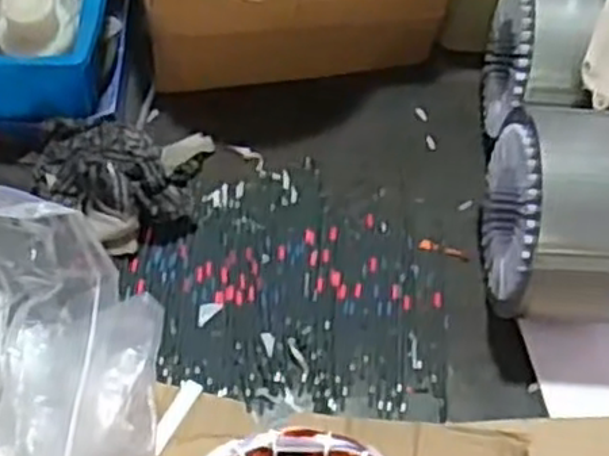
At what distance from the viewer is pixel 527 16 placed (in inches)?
29.13

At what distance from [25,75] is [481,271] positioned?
421mm

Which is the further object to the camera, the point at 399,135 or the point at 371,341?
the point at 399,135

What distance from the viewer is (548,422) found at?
2.254 feet

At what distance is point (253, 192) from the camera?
799 mm

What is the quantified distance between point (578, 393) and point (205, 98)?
42.9cm

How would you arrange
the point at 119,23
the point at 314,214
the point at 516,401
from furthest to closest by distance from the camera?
the point at 119,23 > the point at 314,214 > the point at 516,401

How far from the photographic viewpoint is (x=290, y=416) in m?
0.674

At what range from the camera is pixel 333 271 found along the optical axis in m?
0.750

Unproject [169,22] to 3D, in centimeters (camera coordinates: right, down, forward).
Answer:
(-11.8, -17.9, 77.7)

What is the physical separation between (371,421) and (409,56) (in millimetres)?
388

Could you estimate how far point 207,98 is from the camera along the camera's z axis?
865 mm

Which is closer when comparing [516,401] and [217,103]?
[516,401]

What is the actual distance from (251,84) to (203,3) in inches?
4.99

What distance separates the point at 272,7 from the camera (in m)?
0.790

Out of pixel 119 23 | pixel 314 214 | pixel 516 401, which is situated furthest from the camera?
pixel 119 23

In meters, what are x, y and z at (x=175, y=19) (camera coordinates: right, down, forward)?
(-0.113, -0.181, 0.775)

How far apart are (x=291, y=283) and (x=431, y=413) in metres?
0.154

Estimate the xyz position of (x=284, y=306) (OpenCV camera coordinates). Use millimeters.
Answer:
(-17, 64, 726)

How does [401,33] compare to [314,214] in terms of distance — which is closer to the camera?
[314,214]

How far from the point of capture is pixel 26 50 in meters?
0.762

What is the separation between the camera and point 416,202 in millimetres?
796

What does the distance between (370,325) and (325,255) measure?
0.247 feet
